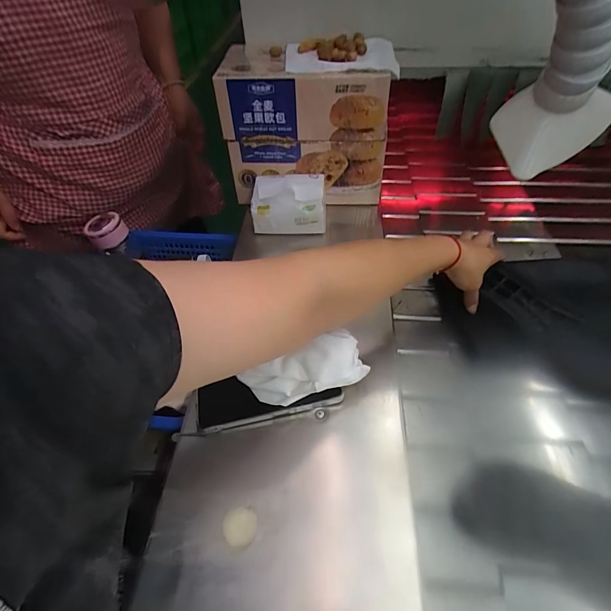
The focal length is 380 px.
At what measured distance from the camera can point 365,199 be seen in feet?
2.305

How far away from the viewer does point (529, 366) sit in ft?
1.651

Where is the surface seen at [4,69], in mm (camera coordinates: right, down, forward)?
(-444, -348, 554)

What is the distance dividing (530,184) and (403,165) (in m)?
0.283

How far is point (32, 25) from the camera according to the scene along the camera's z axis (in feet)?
1.781

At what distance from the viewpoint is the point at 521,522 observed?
1.279 feet

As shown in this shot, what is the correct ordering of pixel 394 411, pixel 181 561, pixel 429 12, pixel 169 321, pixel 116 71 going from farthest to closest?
1. pixel 116 71
2. pixel 429 12
3. pixel 394 411
4. pixel 181 561
5. pixel 169 321

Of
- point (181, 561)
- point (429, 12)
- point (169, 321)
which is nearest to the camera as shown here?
point (169, 321)

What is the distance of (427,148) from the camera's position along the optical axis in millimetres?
940

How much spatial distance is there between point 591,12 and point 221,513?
2.244ft

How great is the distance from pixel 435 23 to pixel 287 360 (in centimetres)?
62.2

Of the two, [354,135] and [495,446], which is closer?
[495,446]

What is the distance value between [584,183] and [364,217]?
1.710ft

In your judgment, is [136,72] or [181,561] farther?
[136,72]

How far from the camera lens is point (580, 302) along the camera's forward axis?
1.764ft

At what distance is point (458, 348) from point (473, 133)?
0.545 meters

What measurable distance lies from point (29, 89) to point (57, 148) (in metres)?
0.089

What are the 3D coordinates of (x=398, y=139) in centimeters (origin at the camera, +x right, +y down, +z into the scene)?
(24.7, -43.8, 99.4)

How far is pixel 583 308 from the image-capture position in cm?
53.1

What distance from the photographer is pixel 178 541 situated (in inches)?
13.83

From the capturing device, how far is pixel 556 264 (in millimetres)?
608

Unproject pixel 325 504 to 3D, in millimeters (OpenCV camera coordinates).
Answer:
(19, 195, 368)

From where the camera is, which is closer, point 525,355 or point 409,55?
point 525,355
